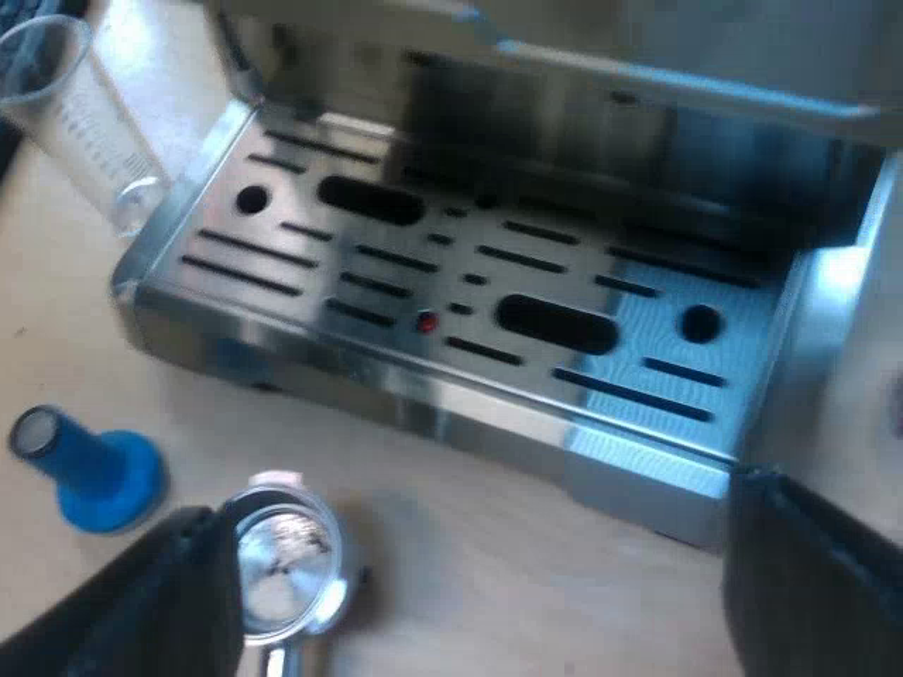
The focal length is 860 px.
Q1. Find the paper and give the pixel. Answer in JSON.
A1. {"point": null}

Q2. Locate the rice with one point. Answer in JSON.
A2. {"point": null}

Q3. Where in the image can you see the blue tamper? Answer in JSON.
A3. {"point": [92, 473]}

